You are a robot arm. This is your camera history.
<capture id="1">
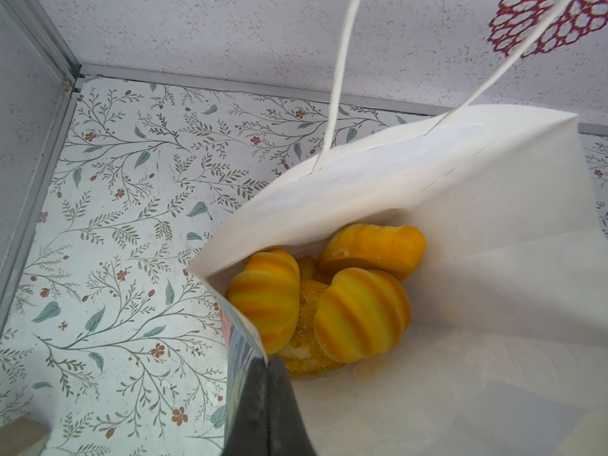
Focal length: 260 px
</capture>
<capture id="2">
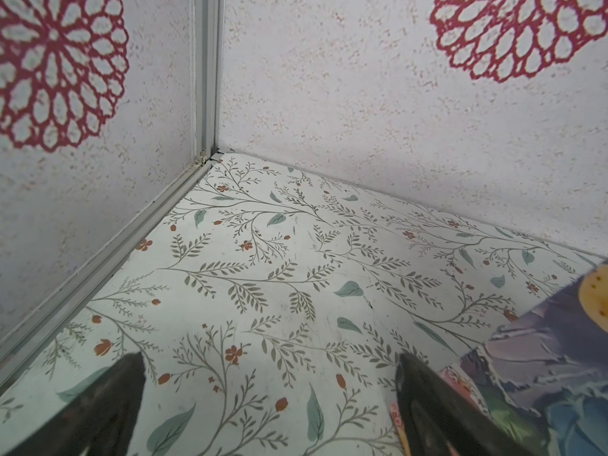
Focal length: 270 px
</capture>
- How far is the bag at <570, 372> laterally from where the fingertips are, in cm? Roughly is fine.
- Right 12 centimetres
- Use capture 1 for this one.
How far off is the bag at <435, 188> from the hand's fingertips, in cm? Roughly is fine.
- Around 18 centimetres
